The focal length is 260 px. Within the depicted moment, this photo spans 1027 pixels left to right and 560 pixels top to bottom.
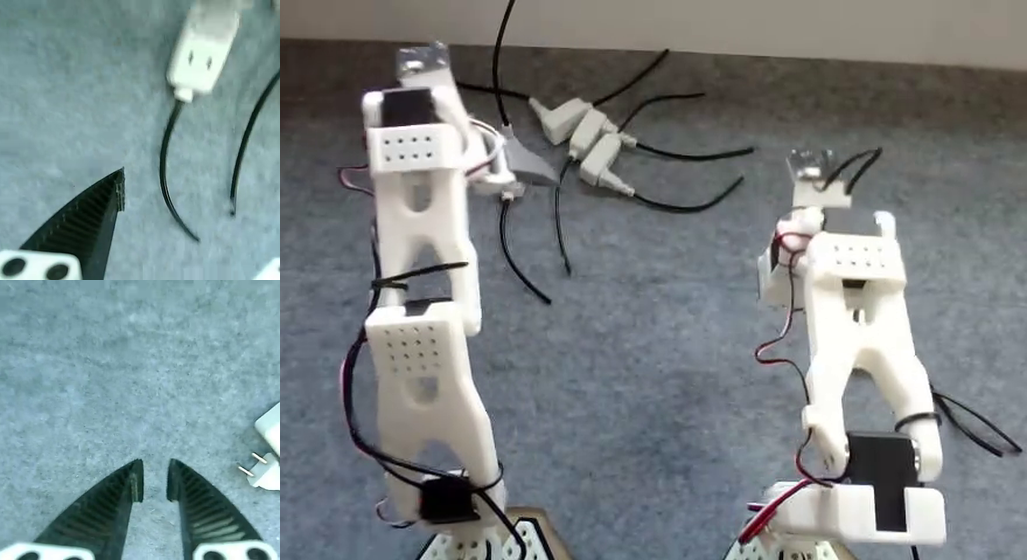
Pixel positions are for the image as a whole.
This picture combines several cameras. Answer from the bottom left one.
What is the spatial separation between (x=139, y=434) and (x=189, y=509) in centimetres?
8.9

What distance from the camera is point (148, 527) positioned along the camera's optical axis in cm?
20.2

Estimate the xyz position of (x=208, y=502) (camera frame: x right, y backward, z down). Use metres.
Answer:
(0.025, -0.096, 0.031)

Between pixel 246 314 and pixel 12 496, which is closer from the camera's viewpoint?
pixel 246 314

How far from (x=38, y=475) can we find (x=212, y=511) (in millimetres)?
141

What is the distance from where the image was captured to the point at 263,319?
149mm

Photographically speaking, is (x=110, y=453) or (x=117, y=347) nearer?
(x=117, y=347)

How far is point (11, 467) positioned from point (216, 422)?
0.15 m

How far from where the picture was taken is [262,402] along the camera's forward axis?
0.17 metres

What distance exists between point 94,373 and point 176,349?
0.05 metres

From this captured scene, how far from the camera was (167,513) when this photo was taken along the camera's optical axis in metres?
0.20

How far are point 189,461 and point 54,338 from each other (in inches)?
4.61

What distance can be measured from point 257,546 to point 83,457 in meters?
0.13

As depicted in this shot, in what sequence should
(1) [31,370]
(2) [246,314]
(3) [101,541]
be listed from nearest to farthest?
(3) [101,541]
(2) [246,314]
(1) [31,370]

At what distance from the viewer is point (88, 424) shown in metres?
0.18

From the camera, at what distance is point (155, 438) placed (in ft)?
0.58

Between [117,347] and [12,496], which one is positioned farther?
[12,496]

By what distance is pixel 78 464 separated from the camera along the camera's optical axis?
0.19 metres

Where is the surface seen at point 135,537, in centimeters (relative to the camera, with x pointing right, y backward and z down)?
(-0.3, -20.5, 9.1)

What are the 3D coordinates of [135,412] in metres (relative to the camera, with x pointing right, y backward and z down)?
(-0.002, -0.173, -0.005)

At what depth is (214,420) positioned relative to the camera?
171mm

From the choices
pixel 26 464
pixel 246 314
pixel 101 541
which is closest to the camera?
pixel 101 541

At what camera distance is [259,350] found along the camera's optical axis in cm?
15.5
